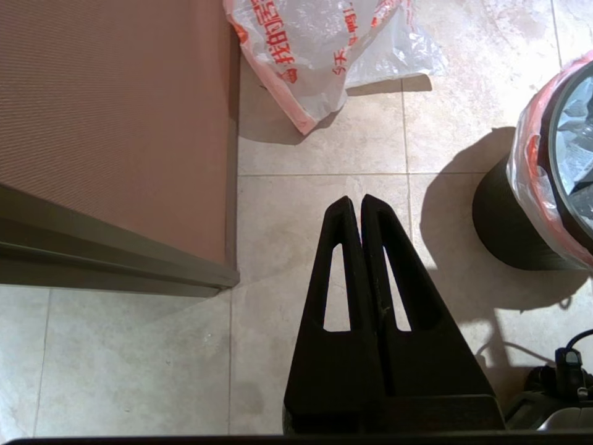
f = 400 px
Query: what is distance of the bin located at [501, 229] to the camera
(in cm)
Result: It's 59 cm away.
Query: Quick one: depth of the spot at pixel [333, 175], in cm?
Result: Approximately 74 cm.
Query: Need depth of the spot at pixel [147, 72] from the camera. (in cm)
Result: 33 cm.
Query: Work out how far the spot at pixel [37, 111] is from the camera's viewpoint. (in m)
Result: Estimated at 0.20 m.
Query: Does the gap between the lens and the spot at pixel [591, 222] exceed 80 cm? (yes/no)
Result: no
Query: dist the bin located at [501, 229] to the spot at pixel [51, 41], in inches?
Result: My estimate is 23 in.
